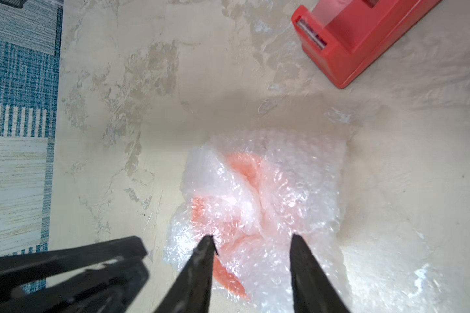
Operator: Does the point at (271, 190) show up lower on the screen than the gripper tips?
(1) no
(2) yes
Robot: (1) no
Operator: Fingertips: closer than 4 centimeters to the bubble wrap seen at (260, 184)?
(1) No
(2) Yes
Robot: (1) No
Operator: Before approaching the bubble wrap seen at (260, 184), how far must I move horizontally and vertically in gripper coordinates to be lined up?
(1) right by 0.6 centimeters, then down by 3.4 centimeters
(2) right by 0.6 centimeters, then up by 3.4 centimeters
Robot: (1) right by 0.6 centimeters, then down by 3.4 centimeters
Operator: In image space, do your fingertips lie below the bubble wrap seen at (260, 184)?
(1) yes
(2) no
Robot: (1) yes
